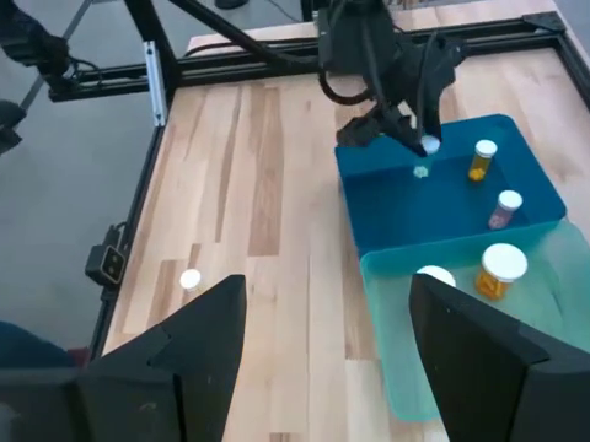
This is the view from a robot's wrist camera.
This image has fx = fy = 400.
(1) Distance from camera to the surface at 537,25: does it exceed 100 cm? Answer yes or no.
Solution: No.
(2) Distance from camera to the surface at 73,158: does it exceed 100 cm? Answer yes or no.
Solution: Yes.
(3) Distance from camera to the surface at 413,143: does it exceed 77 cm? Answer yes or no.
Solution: No.
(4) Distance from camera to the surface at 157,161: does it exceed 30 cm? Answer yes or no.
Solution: Yes.
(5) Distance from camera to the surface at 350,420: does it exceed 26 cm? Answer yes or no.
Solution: Yes.
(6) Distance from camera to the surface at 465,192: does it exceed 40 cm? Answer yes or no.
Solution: Yes.
